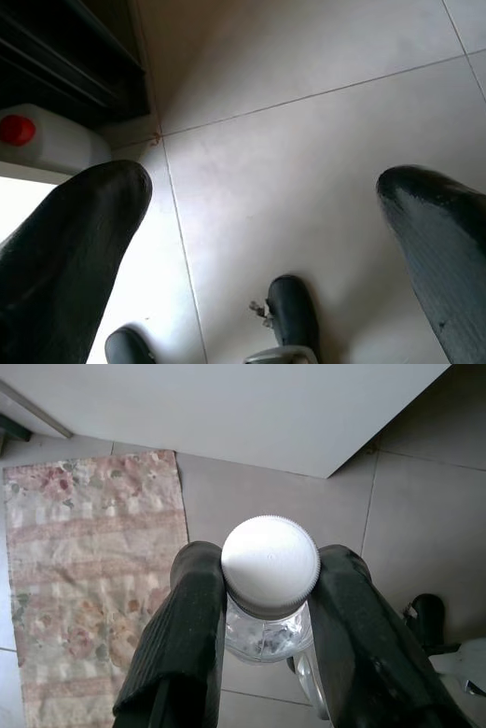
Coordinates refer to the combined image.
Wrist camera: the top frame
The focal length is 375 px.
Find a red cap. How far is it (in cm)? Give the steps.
Position in the image: (21, 135)
Edges: (11, 145), (21, 115)
Apparent size = sqrt((21 - 11)^2 + (145 - 115)^2) = 32 px
True size: about 4.1 cm
Depth = focal length * true size / apparent size = 375 * 4.1 / 32 = 48.0 cm
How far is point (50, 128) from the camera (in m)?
0.538
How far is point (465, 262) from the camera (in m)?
0.067
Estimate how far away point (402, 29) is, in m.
0.708
